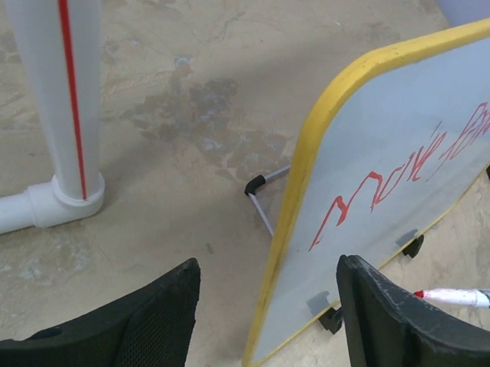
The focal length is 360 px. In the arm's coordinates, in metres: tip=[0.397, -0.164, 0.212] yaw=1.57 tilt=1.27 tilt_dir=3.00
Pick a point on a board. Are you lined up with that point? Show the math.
Board: at (415, 117)
Where the gripper would land, going straight down: (187, 309)
Offset right in the picture ≈ 0.046 m
Offset up in the picture ≈ 0.059 m
Picture right, in the arm's axes = (cos(yaw), sin(yaw)) = (cos(1.57), sin(1.57)) = (0.001, 1.000)
Picture up, in the arm's axes = (-sin(yaw), cos(yaw)) = (-1.000, 0.001)
Move = offset right * picture right + offset up * picture up = 0.046 * (0.001, 1.000) + 0.059 * (-1.000, 0.001) = (-0.059, 0.046) m
Goal = tip + move = (0.397, -0.164) + (-0.059, 0.046) = (0.338, -0.118) m
Length of the move = sqrt((-0.059)^2 + 0.046^2) = 0.075 m
Lined up (within 0.02 m)? 0.075 >= 0.02, so no
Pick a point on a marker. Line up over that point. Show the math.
Marker: at (479, 298)
Where the gripper would land, going straight down: (187, 309)
Offset right in the picture ≈ 0.120 m
Offset up in the picture ≈ -0.007 m (as if seen from straight overhead; perspective puts the point's pixel above the landing spot)
Picture right, in the arm's axes = (cos(yaw), sin(yaw)) = (cos(1.57), sin(1.57)) = (0.001, 1.000)
Picture up, in the arm's axes = (-sin(yaw), cos(yaw)) = (-1.000, 0.001)
Move = offset right * picture right + offset up * picture up = 0.120 * (0.001, 1.000) + (-0.007) * (-1.000, 0.001) = (0.007, 0.120) m
Goal = tip + move = (0.397, -0.164) + (0.007, 0.120) = (0.404, -0.044) m
Length of the move = sqrt(0.007^2 + 0.120^2) = 0.120 m
Lined up before the move (within 0.02 m)? 0.120 >= 0.02, so no
